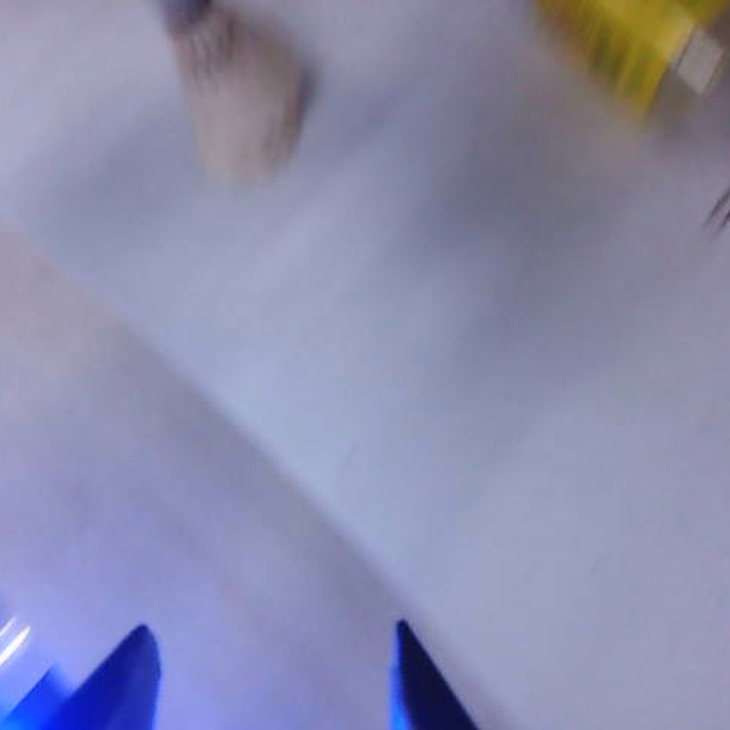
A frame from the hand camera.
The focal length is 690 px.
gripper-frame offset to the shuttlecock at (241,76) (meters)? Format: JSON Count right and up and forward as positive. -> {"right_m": -0.04, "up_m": 0.03, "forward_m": 0.28}
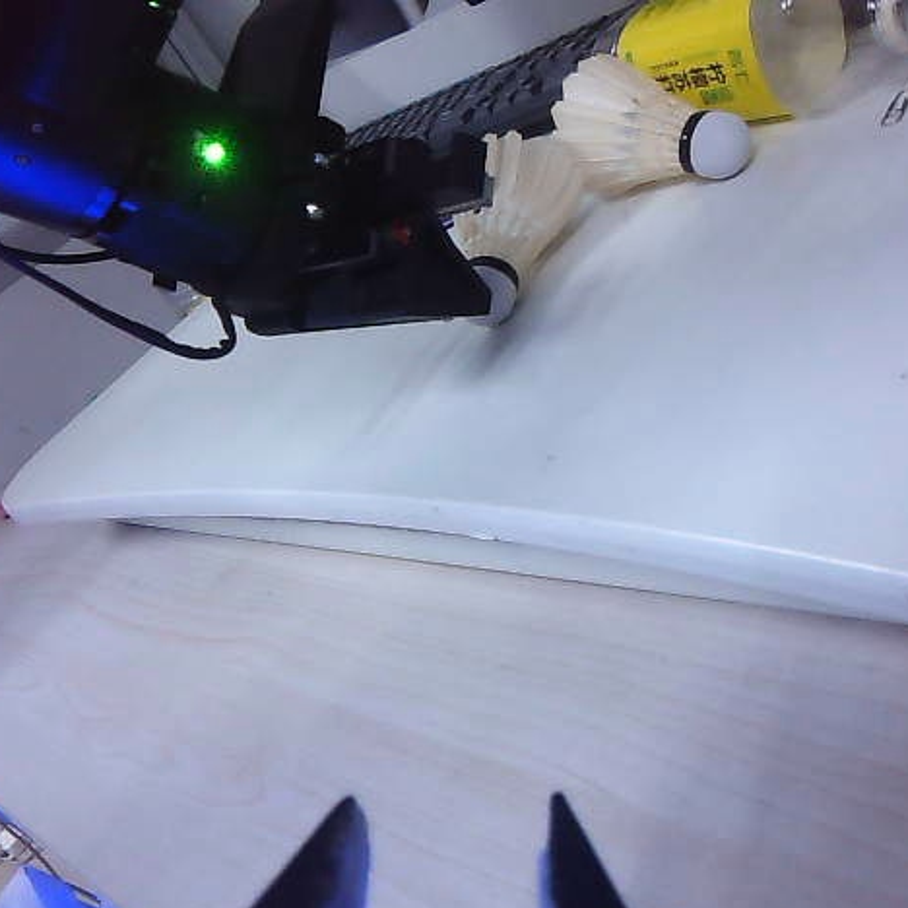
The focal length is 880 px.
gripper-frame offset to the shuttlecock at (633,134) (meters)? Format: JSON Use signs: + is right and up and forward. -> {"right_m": 0.04, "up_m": 0.00, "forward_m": 0.34}
